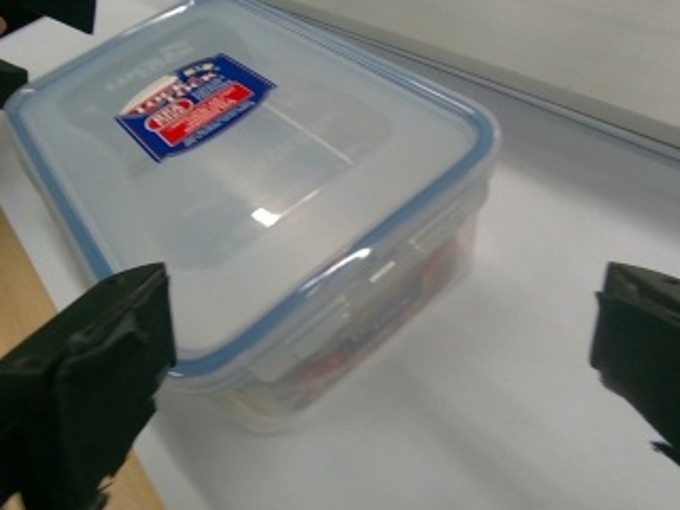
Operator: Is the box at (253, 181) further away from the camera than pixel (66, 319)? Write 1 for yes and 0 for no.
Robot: 1
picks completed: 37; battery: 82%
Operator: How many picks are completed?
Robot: 37 picks are completed.
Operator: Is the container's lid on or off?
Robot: On
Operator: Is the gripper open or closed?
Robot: The gripper is open.
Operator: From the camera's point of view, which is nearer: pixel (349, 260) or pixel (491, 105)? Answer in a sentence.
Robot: Pretty sure it's pixel (349, 260).
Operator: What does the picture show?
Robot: A clear plastic food container with a blue-edged lid and a red, white and blue label sits on a white surface, with black gripper fingers at the photo's edges.
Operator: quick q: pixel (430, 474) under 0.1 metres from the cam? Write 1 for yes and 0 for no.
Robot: 0
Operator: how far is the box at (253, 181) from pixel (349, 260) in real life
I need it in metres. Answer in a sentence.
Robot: They're about 0.044 metres apart.
